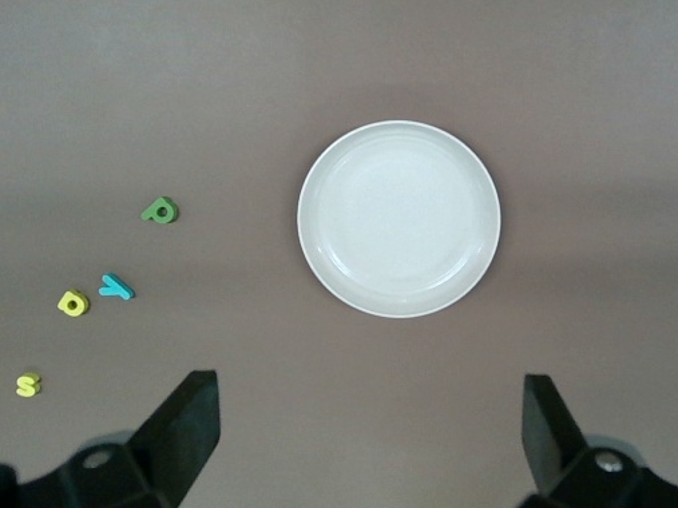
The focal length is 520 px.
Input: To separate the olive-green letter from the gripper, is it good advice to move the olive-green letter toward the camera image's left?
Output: yes
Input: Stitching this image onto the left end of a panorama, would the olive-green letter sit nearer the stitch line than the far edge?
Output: no
